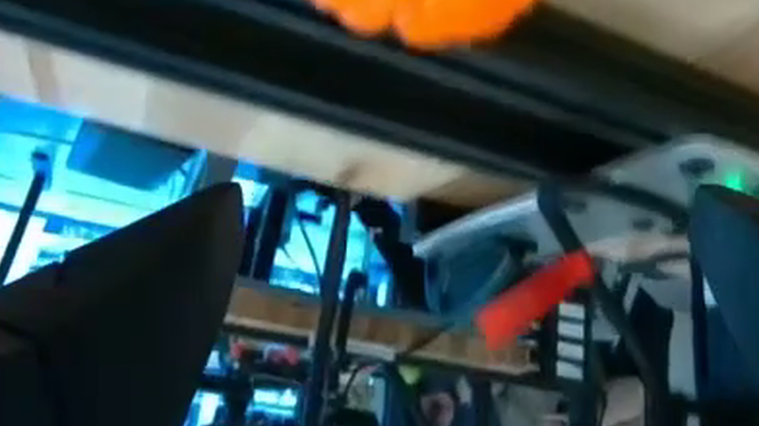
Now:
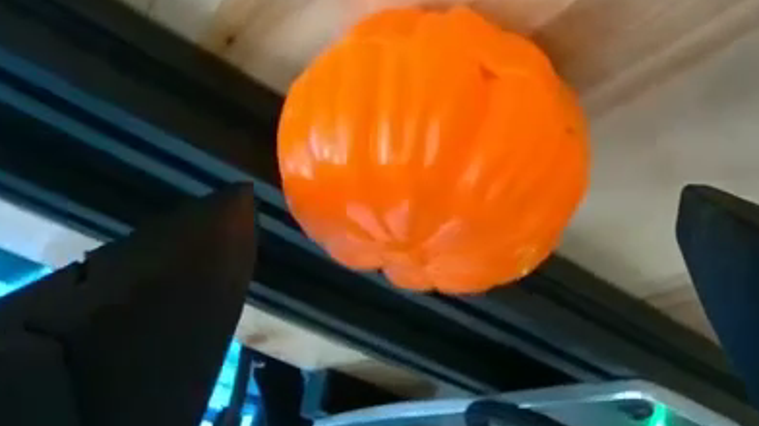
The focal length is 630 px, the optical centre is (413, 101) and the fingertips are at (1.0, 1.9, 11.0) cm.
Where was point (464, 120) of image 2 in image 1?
out of view
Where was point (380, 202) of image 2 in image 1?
out of view
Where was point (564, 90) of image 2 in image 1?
out of view
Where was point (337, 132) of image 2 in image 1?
out of view
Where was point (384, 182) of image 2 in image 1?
out of view
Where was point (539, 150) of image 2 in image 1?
out of view
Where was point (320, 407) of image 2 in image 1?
[416, 229]
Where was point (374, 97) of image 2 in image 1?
out of view
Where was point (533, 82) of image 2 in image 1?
out of view
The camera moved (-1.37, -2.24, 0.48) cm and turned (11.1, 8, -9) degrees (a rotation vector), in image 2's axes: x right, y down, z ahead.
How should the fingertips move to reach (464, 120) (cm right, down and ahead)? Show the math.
In image 1: out of view, so can't triangulate
Depth: about 8.9 cm
Right of the camera = (x - centre x) * depth / focal length = (464 - 413) * 8.9 / 630 = 0.7 cm
Down from the camera = (y - centre y) * depth / focal length = (120 - 101) * 8.9 / 630 = 0.3 cm
Offset = (right, down, depth) - fingertips = (0.7, 0.3, 8.9) - (1.0, 1.9, 11.0) = (-0.3, -1.6, -2.1) cm
Between the fingers? no
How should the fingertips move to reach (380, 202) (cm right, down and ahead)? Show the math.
In image 1: out of view, so can't triangulate
Depth: about 9.3 cm
Right of the camera = (x - centre x) * depth / focal length = (380 - 413) * 9.3 / 630 = -0.5 cm
Down from the camera = (y - centre y) * depth / focal length = (202 - 101) * 9.3 / 630 = 1.5 cm
Offset = (right, down, depth) - fingertips = (-0.5, 1.5, 9.3) - (1.0, 1.9, 11.0) = (-1.5, -0.4, -1.7) cm
Between the fingers? yes
